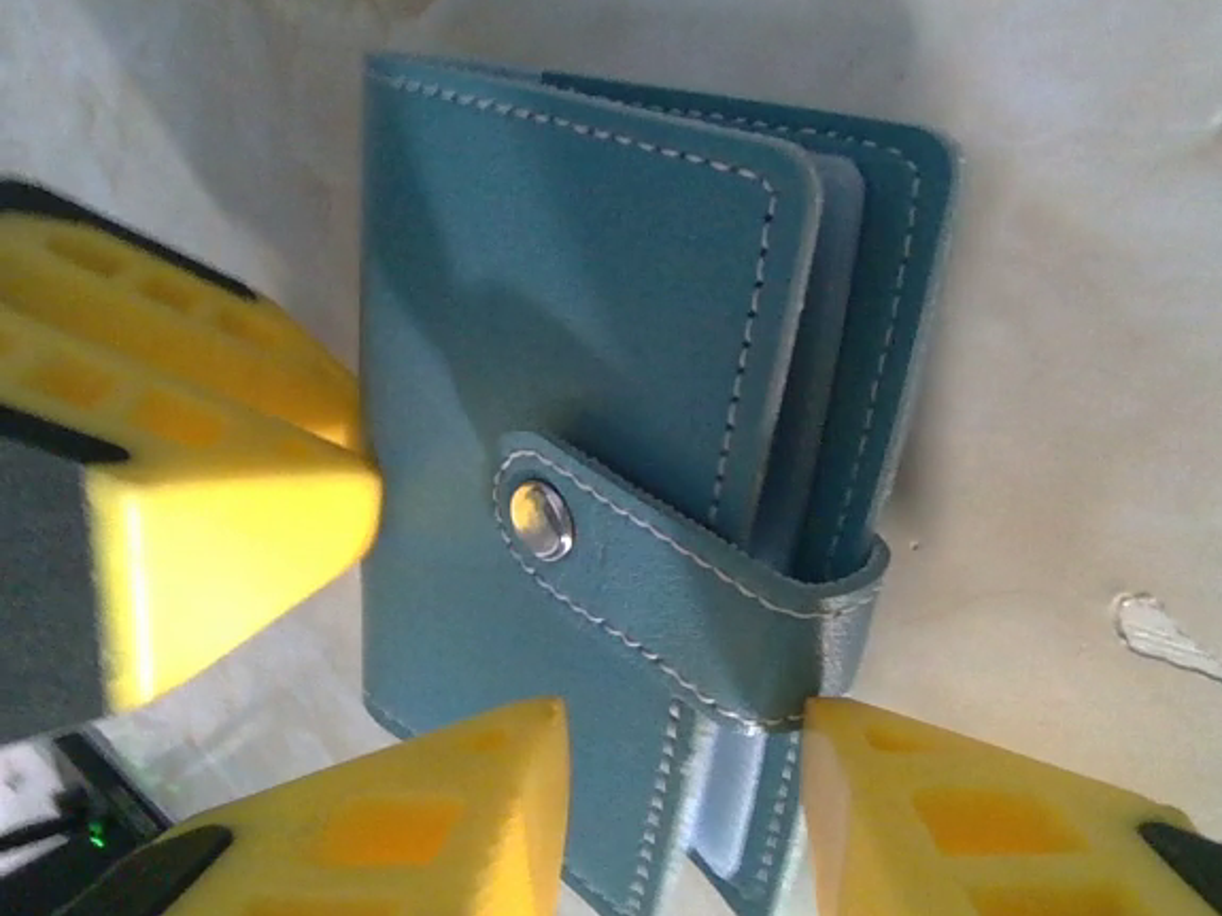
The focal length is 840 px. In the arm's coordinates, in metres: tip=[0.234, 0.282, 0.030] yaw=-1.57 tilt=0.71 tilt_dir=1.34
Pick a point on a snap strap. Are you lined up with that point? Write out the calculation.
Snap strap: at (638, 553)
Spot straight below the gripper: (699, 728)
Offset right in the image: about -0.007 m
Offset up in the image: about 0.020 m
Image right, in the arm's axes = (cos(yaw), sin(yaw)) = (cos(-1.57), sin(-1.57)) = (0.001, -1.000)
Image up, in the arm's axes = (-sin(yaw), cos(yaw)) = (1.000, 0.001)
Move = offset right * image right + offset up * image up = -0.007 * (0.001, -1.000) + 0.020 * (1.000, 0.001) = (0.020, 0.007) m
Target = tip + move = (0.234, 0.282) + (0.020, 0.007) = (0.254, 0.289) m
Distance to move = sqrt(0.020^2 + 0.007^2) = 0.021 m
Lined up (within 0.02 m)? 0.021 >= 0.02, so no
